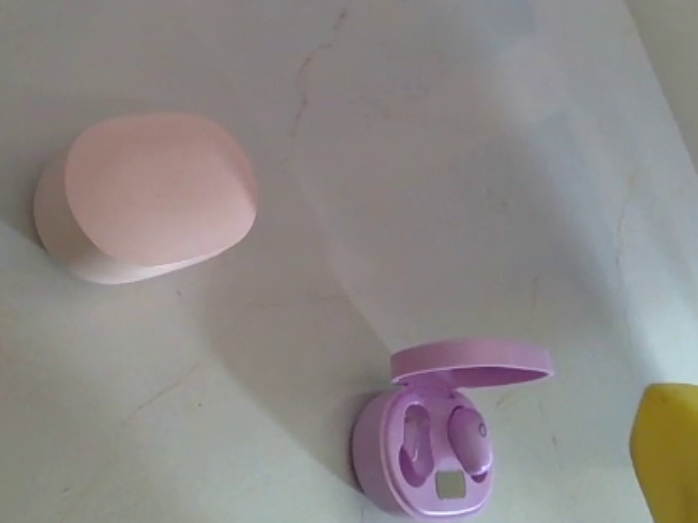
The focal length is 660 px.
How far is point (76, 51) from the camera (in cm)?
19.4
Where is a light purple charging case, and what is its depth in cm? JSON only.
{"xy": [421, 439], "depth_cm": 21.2}
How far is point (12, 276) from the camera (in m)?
0.16
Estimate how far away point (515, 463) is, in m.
0.27
